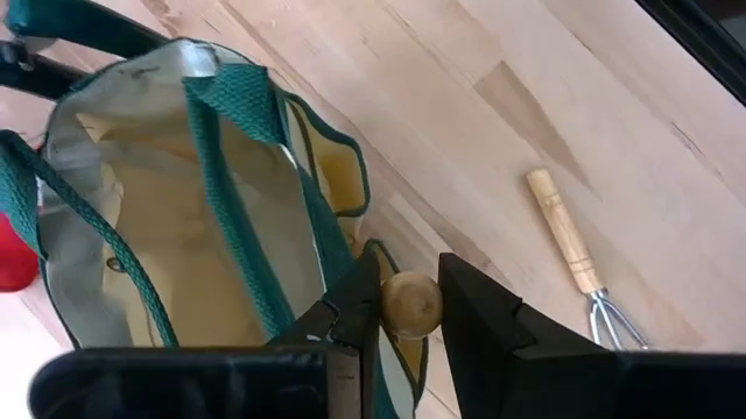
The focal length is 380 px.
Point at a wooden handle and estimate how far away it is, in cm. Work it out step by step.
Position in the image: (574, 248)
Endpoints: (535, 170), (594, 290)
Size in pixels = √((594 - 535)² + (290 - 170)²) = 134 px
Real size ≈ 9.3 cm
Distance from the camera = focal length · real size / size in pixels = 380 · 9.3 / 134 = 26.4 cm
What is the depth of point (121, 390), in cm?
3.5
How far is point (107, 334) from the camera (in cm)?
14.7
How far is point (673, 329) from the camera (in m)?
0.269
